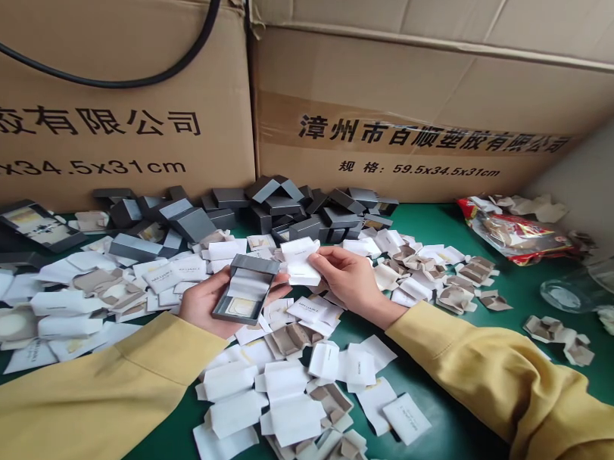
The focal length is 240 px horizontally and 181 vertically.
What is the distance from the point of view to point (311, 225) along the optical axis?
1.181 ft

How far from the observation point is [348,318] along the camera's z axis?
30.7 cm

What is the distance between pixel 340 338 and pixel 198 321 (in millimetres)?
169

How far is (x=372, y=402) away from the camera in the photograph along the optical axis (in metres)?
0.23

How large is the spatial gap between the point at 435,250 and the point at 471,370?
0.25 meters

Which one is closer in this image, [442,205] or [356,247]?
[356,247]

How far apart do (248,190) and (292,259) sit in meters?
0.20

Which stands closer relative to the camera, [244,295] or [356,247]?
[244,295]

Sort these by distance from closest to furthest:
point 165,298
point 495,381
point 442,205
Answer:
point 495,381, point 165,298, point 442,205

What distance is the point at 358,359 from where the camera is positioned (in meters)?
0.26

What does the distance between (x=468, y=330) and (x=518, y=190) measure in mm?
512

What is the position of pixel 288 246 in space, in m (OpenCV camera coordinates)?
(-0.022, 0.027, 0.288)

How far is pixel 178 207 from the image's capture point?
332mm

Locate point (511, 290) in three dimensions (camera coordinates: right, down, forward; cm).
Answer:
(33.3, 13.0, 37.5)

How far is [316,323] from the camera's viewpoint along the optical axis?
0.28 metres

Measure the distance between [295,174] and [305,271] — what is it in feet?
0.80

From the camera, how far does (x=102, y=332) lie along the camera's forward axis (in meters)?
0.26

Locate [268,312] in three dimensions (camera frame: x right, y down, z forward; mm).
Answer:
(-49, 140, 297)

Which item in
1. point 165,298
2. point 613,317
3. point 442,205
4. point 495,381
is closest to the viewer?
point 495,381

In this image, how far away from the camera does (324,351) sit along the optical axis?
0.807 ft

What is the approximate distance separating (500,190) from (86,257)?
76.8cm

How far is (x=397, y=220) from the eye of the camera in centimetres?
56.6

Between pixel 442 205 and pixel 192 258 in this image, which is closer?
pixel 192 258
